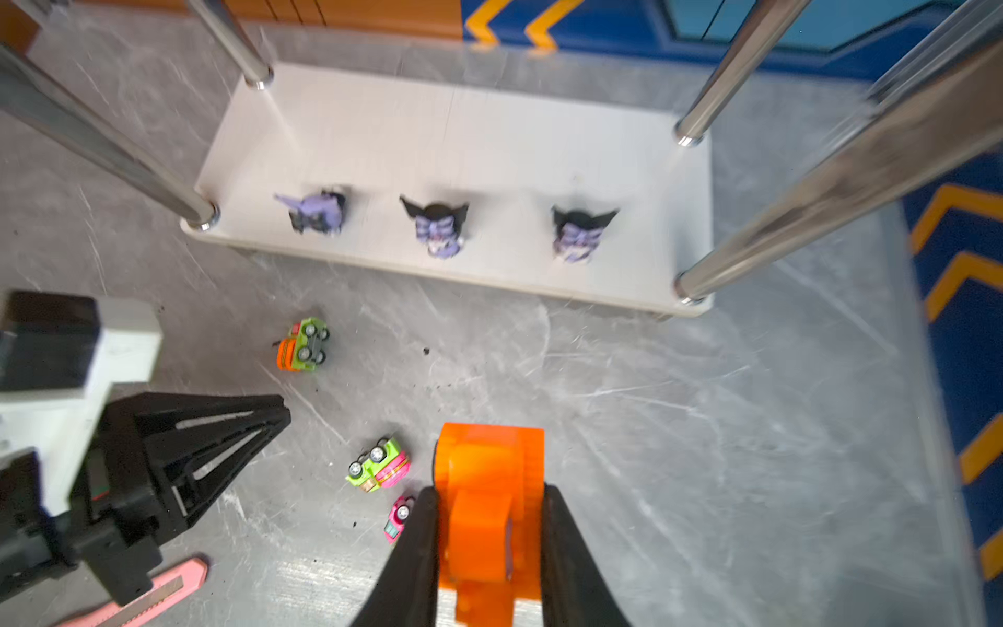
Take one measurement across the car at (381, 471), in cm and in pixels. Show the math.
Physical size ≈ 3.7 cm
Edges: (365, 452), (392, 485)
Size in the image = √((392 − 365)² + (485 − 452)²) = 43 px
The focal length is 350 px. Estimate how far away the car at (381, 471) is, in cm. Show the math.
Distance = focal length × physical size ÷ size in the image = 350 × 3.7 ÷ 43 = 30.1 cm
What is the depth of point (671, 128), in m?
0.36
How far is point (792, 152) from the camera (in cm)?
43.4
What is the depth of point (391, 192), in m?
0.34
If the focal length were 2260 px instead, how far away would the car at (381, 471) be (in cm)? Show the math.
Distance = focal length × physical size ÷ size in the image = 2260 × 3.7 ÷ 43 = 194.5 cm
